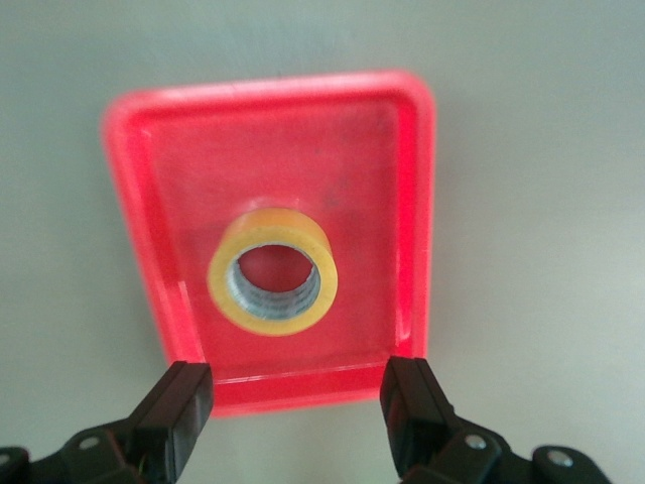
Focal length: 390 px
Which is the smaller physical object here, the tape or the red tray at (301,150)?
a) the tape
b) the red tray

a)

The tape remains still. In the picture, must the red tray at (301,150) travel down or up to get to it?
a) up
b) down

b)

